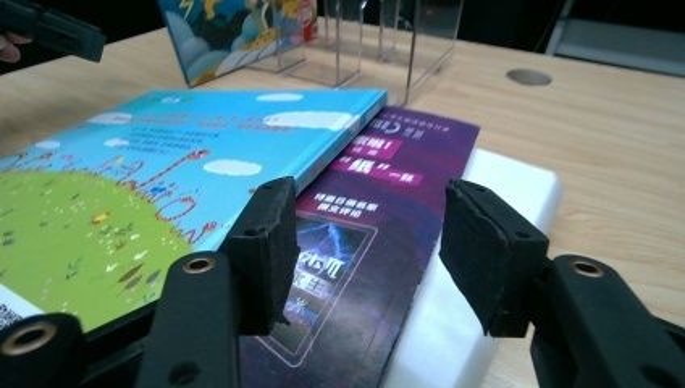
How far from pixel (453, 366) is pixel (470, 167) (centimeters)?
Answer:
12.3 centimeters
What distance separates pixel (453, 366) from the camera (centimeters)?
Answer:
12.3 centimeters
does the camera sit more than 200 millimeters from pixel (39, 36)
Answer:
Yes
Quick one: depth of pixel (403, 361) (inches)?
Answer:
4.9 inches
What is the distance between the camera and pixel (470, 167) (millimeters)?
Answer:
211 millimeters
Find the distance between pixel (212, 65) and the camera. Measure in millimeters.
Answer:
406 millimeters
